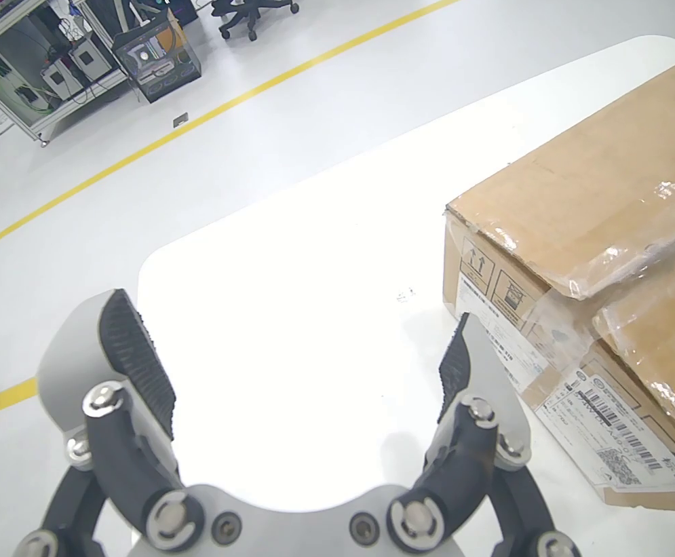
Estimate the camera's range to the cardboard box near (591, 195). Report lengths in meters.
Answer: 0.244 m
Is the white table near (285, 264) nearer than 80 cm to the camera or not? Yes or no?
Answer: yes
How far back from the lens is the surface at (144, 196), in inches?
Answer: 70.1 in
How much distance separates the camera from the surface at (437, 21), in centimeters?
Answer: 194.3 cm
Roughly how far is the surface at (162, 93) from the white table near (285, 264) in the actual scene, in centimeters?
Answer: 271.8 cm
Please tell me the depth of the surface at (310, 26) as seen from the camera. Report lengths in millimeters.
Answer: 2347 mm
